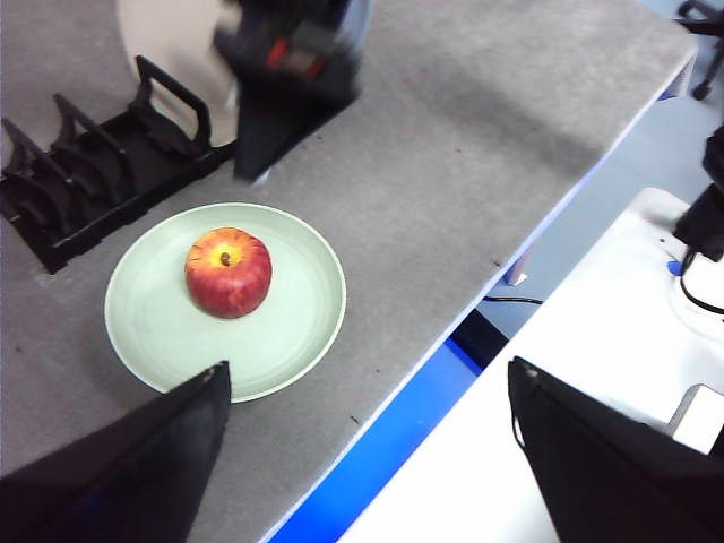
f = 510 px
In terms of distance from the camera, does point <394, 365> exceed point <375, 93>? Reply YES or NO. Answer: NO
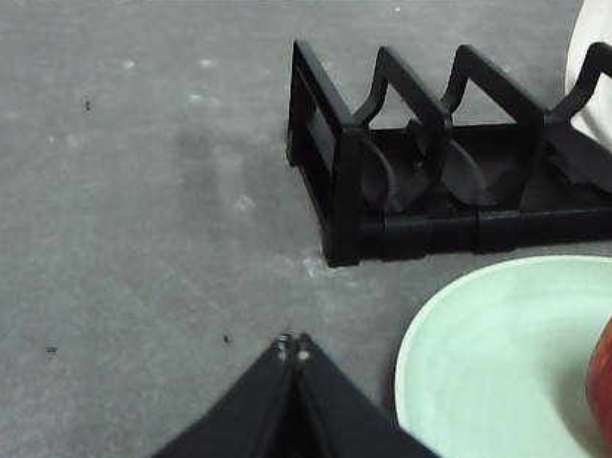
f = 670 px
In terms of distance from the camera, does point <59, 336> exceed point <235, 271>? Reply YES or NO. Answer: NO
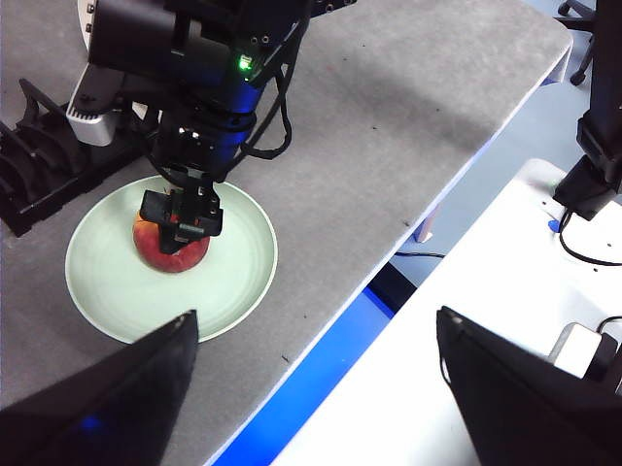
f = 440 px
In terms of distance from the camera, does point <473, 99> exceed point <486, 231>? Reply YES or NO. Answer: YES
